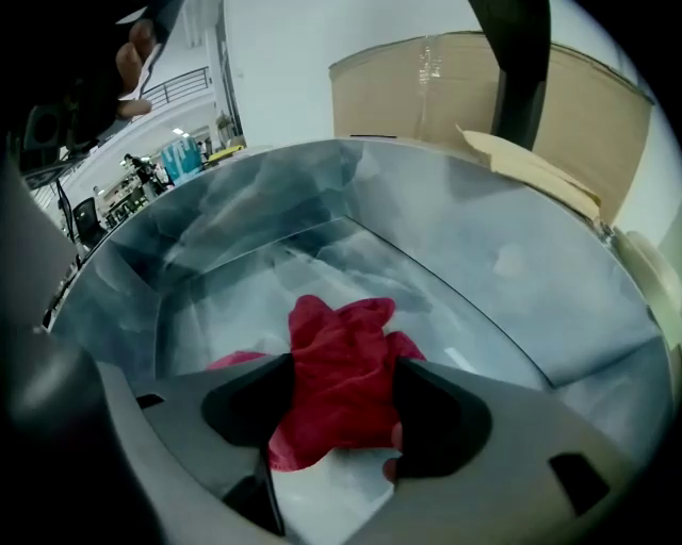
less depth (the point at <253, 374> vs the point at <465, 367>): point at <253, 374>
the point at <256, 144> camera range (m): 1.046
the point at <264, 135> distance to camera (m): 0.815
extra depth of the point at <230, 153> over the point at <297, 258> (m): 0.987
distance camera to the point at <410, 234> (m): 0.186
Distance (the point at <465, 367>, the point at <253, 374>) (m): 0.168
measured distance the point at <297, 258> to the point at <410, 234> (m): 0.151
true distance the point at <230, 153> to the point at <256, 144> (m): 0.446
